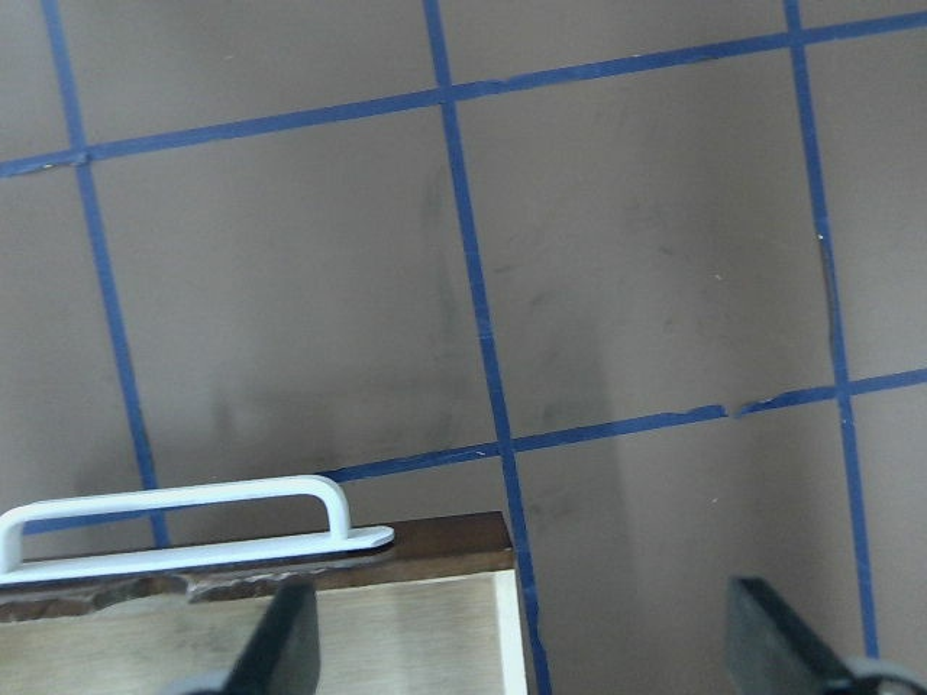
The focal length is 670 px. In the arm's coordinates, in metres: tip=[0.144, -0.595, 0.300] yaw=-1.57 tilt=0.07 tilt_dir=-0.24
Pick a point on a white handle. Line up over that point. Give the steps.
White handle: at (342, 539)
Where the gripper would land: (478, 419)
Offset right in the picture ≈ -0.069 m
Offset up in the picture ≈ -0.034 m
Picture right, in the arm's axes = (cos(yaw), sin(yaw)) = (cos(-1.57), sin(-1.57)) = (0.001, -1.000)
Picture up, in the arm's axes = (-sin(yaw), cos(yaw)) = (1.000, 0.001)
Move = offset right * picture right + offset up * picture up = -0.069 * (0.001, -1.000) + (-0.034) * (1.000, 0.001) = (-0.034, 0.069) m
Goal = tip + move = (0.144, -0.595) + (-0.034, 0.069) = (0.110, -0.526) m
Length of the move = sqrt((-0.034)^2 + 0.069^2) = 0.077 m
Lined up before moving (within 0.02 m)? 0.077 >= 0.02, so no
